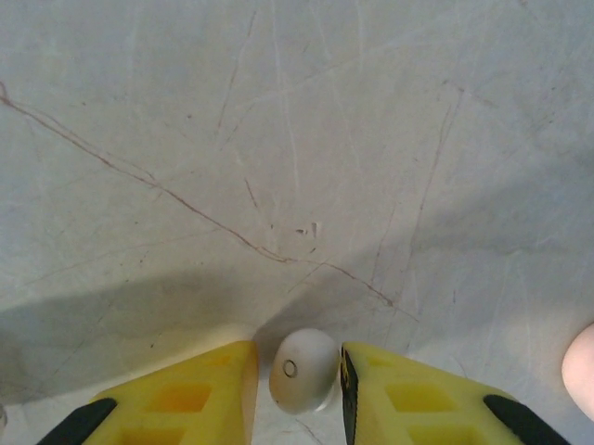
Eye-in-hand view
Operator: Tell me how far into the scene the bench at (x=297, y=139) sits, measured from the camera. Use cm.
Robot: 7.8 centimeters
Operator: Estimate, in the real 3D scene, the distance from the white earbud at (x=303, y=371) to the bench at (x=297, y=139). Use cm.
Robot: 5.3 centimeters
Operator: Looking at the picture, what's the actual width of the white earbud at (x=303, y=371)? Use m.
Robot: 0.016 meters
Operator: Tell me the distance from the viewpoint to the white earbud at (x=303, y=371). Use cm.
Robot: 8.4 centimeters
